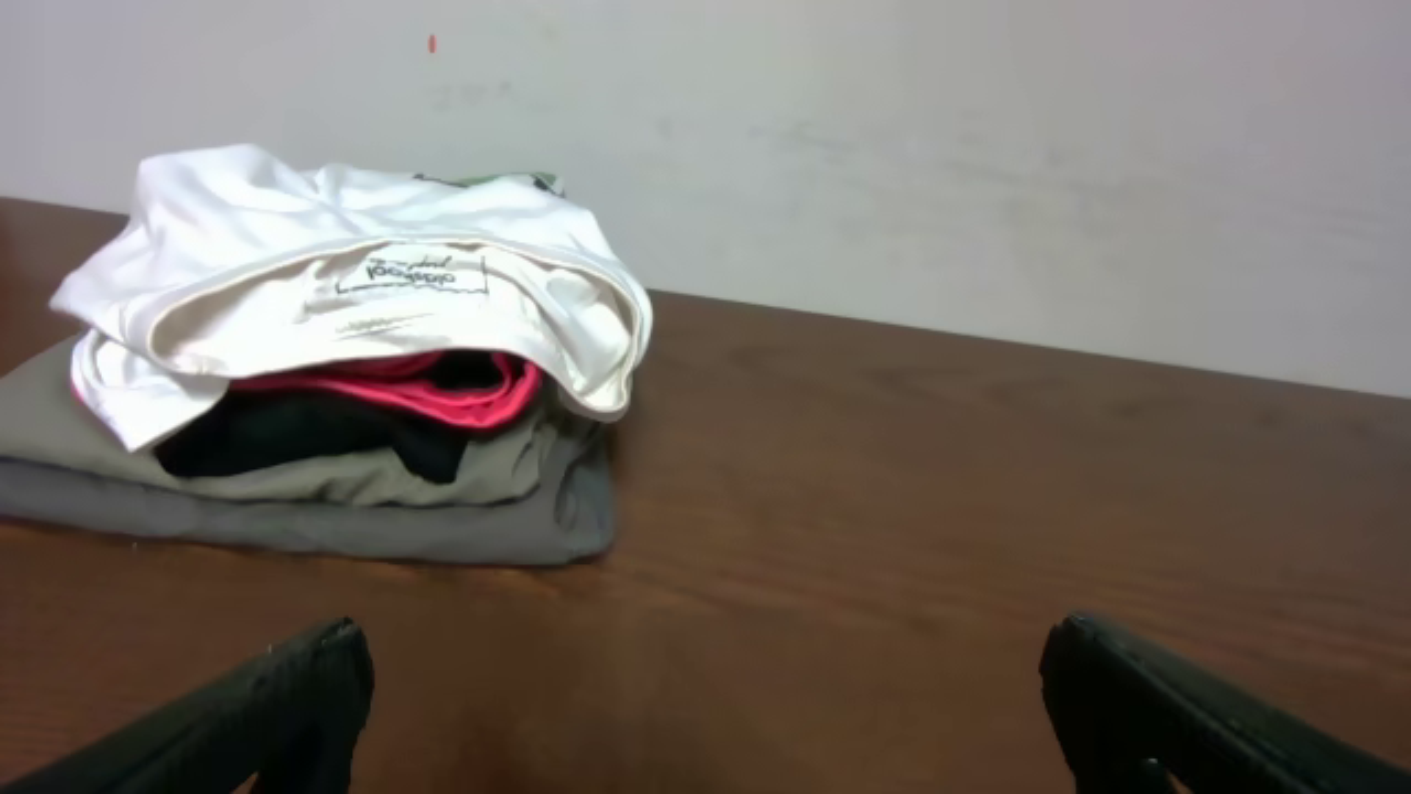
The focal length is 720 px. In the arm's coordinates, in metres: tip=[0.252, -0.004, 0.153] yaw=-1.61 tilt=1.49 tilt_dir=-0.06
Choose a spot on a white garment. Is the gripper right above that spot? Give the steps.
White garment: pixel (276, 267)
Going straight down, the gripper lands: below the image
Error right in the image ≈ -0.159 m
Error up in the image ≈ 0.192 m
Image right, in the arm's axes = (cos(yaw), sin(yaw)) = (cos(-1.61), sin(-1.61)) = (-0.039, -0.999)
Image up, in the arm's axes = (-sin(yaw), cos(yaw)) = (0.999, -0.039)
Move = error right · image right + error up · image up = -0.159 · (-0.039, -0.999) + 0.192 · (0.999, -0.039) = (0.198, 0.151) m
Target = tip + move = (0.252, -0.004) + (0.198, 0.151) = (0.450, 0.147) m
Length of the move = √(0.198² + 0.151²) = 0.249 m
Lined up (within 0.02 m)? 0.249 ≥ 0.02, so no
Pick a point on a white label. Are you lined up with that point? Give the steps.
White label: pixel (444, 267)
Going straight down, the gripper lands: below the image
Error right in the image ≈ -0.101 m
Error up in the image ≈ 0.212 m
Image right, in the arm's axes = (cos(yaw), sin(yaw)) = (cos(-1.61), sin(-1.61)) = (-0.039, -0.999)
Image up, in the arm's axes = (-sin(yaw), cos(yaw)) = (0.999, -0.039)
Move = error right · image right + error up · image up = -0.101 · (-0.039, -0.999) + 0.212 · (0.999, -0.039) = (0.216, 0.093) m
Target = tip + move = (0.252, -0.004) + (0.216, 0.093) = (0.468, 0.089) m
Length of the move = √(0.216² + 0.093²) = 0.235 m
Lined up (within 0.02 m)? 0.235 ≥ 0.02, so no
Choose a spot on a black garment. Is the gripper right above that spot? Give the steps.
Black garment: pixel (267, 428)
Going straight down, the gripper lands: below the image
Error right in the image ≈ -0.161 m
Error up in the image ≈ 0.176 m
Image right, in the arm's axes = (cos(yaw), sin(yaw)) = (cos(-1.61), sin(-1.61)) = (-0.039, -0.999)
Image up, in the arm's axes = (-sin(yaw), cos(yaw)) = (0.999, -0.039)
Move = error right · image right + error up · image up = -0.161 · (-0.039, -0.999) + 0.176 · (0.999, -0.039) = (0.182, 0.154) m
Target = tip + move = (0.252, -0.004) + (0.182, 0.154) = (0.434, 0.150) m
Length of the move = √(0.182² + 0.154²) = 0.238 m
Lined up (within 0.02 m)? 0.238 ≥ 0.02, so no
